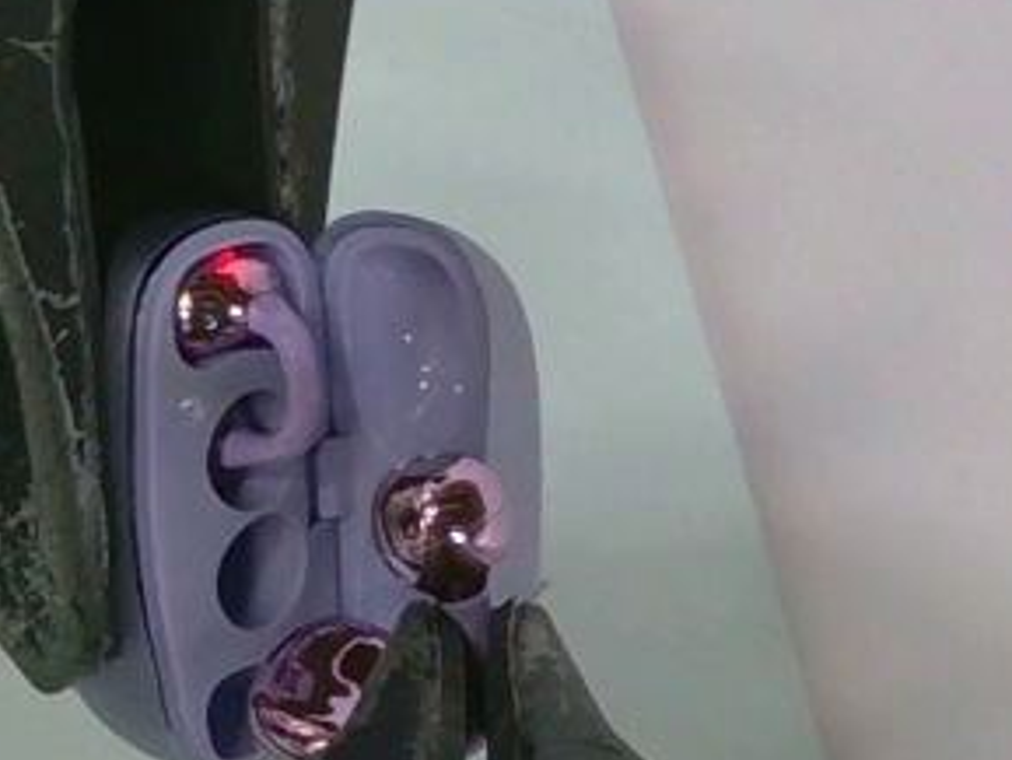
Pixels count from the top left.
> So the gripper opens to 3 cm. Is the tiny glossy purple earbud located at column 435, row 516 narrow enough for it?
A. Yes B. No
A.
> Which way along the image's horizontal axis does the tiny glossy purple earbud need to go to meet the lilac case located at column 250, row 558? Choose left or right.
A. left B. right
A.
